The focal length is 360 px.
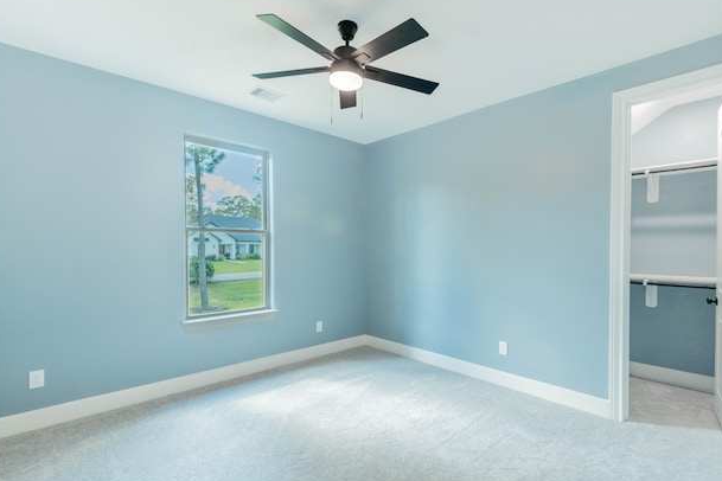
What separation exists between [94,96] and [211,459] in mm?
2709

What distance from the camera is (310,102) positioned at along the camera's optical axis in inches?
131

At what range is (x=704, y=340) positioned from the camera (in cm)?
313

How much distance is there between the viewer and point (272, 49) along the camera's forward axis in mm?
2420

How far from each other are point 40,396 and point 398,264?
3.27 metres

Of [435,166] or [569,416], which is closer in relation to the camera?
[569,416]

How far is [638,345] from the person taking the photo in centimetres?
348

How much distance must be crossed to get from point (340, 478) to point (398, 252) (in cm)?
260

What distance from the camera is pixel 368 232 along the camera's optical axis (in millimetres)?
4658

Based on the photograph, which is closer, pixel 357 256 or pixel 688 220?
pixel 688 220

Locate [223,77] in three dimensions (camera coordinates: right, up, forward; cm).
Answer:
(-108, 129, 284)

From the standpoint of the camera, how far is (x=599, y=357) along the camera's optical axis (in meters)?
2.72

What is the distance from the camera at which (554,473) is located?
2.03m

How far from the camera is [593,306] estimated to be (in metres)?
2.75

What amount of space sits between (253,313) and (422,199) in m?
2.15

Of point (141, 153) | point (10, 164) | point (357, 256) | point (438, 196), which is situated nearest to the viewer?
point (10, 164)

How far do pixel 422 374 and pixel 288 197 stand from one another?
231 cm

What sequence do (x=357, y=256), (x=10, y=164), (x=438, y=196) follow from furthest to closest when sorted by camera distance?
(x=357, y=256)
(x=438, y=196)
(x=10, y=164)

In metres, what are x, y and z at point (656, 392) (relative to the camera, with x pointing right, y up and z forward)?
(2.55, -1.31, 3.09)

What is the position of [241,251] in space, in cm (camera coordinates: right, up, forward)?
(-121, -11, 367)

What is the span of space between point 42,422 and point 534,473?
3233 millimetres

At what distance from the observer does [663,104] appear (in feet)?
10.3

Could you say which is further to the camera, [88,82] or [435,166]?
[435,166]
